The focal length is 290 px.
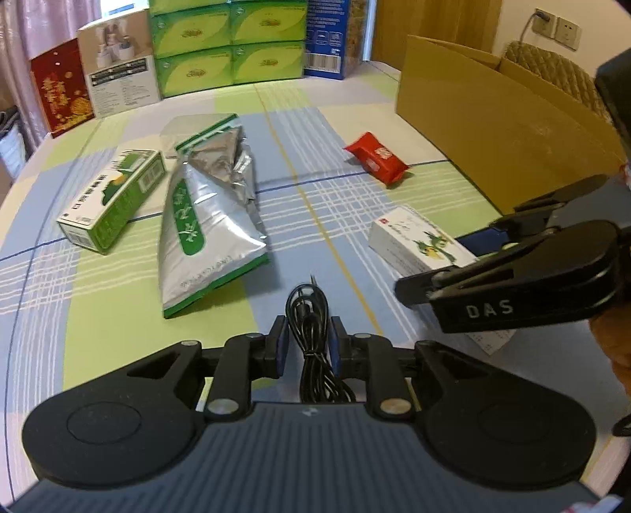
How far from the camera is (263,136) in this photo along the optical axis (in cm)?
33.3

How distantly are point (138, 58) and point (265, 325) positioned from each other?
47.5 centimetres

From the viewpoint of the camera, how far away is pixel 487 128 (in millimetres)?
244

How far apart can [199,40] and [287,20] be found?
15.2 cm

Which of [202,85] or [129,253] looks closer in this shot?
[129,253]

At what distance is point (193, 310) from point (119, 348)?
0.060 metres

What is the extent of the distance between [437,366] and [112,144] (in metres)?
0.444

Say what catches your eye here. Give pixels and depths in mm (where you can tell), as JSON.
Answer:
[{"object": "checked tablecloth", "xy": [316, 197], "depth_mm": 261}, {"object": "red candy packet", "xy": [377, 158], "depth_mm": 275}, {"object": "silver-green foil pouch", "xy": [205, 221], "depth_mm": 187}, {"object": "coiled black cable", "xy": [310, 316]}, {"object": "green-white carton", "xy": [111, 201], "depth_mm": 206}, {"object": "box", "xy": [418, 241], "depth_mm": 194}]

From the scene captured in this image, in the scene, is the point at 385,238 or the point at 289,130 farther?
the point at 289,130

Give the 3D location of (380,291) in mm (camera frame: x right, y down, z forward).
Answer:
(48, 27, 198)

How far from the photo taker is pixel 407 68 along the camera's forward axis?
33.6 cm

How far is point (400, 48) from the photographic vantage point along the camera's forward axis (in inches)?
24.39

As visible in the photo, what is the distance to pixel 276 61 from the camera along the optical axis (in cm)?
44.6

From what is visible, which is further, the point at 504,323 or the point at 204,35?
the point at 204,35

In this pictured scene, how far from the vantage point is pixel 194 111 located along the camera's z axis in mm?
383

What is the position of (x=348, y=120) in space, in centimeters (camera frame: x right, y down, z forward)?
(5.1, -17.9, 37.2)

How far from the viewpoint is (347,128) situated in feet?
1.160

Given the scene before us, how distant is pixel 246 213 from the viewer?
194 millimetres
